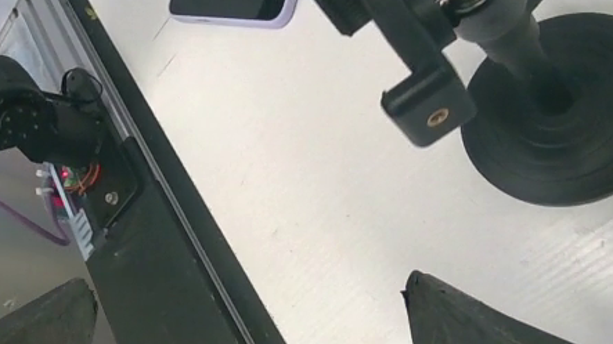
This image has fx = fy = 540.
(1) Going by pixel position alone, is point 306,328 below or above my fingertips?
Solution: below
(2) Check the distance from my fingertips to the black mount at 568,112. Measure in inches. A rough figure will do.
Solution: 10 inches
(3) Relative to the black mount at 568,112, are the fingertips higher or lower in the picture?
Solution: lower
